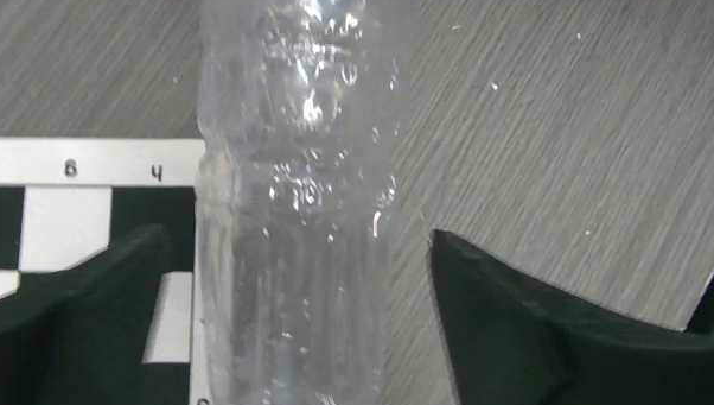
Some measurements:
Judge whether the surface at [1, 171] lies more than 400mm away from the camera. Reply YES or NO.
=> NO
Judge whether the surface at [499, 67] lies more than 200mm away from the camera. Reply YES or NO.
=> YES
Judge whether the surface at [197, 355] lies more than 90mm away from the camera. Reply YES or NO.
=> YES
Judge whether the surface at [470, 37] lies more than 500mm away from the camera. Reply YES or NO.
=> NO
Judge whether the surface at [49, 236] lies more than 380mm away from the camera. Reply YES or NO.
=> NO
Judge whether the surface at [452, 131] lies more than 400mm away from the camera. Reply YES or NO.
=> NO
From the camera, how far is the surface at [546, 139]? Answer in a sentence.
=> It's roughly 243mm from the lens.
